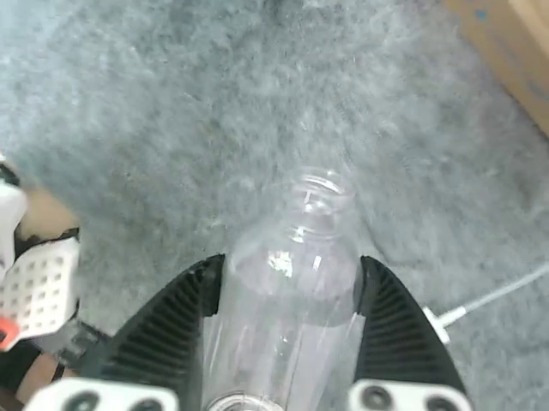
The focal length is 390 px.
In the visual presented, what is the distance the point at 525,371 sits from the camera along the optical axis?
0.851ft

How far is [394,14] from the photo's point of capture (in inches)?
7.37

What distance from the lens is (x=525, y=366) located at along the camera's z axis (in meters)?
0.258

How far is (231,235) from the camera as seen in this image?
0.226m

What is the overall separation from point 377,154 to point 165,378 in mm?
162

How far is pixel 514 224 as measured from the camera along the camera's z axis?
22.5 centimetres

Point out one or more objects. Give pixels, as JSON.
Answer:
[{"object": "open bottle", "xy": [292, 274]}]

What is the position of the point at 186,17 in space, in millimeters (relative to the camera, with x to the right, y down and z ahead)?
(-46, -92, 188)

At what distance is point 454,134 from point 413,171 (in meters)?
0.028

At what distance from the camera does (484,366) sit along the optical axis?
0.258 meters

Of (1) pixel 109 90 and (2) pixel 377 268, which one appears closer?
(2) pixel 377 268

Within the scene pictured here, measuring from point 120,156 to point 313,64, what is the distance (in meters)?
0.114

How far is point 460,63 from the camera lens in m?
0.195

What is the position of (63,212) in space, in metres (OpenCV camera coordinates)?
(-0.125, 0.003, 0.222)

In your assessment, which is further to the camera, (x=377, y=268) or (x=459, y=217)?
(x=459, y=217)

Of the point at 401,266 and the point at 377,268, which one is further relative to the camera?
the point at 401,266

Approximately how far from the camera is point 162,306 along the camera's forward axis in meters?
0.102

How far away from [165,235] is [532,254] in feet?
0.713
